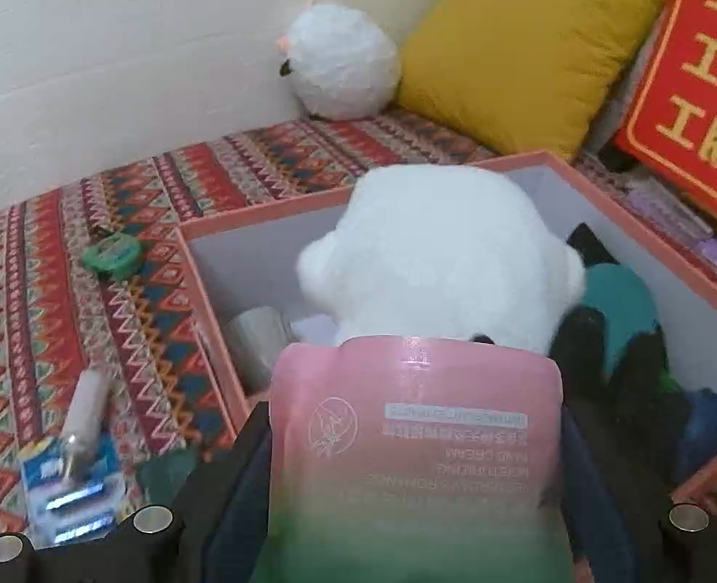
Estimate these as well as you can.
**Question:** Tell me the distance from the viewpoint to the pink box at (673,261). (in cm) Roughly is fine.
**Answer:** It's about 36 cm away.

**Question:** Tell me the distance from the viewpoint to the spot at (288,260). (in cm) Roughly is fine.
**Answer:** It's about 42 cm away.

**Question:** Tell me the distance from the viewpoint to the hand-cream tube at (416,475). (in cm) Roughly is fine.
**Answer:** It's about 8 cm away.

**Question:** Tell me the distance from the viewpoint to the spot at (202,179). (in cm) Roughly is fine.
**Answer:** It's about 64 cm away.

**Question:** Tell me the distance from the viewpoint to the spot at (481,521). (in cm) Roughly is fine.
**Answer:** It's about 8 cm away.

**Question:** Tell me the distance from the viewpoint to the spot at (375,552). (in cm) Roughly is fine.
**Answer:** It's about 8 cm away.

